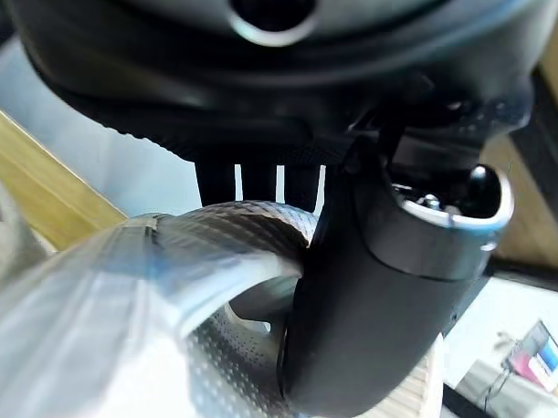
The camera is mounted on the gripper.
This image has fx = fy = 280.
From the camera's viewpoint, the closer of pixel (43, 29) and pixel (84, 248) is pixel (43, 29).
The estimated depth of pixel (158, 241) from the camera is 7cm.
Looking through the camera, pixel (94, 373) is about 4cm away.
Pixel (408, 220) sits 5cm from the camera.
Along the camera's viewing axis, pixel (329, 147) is 6cm out.
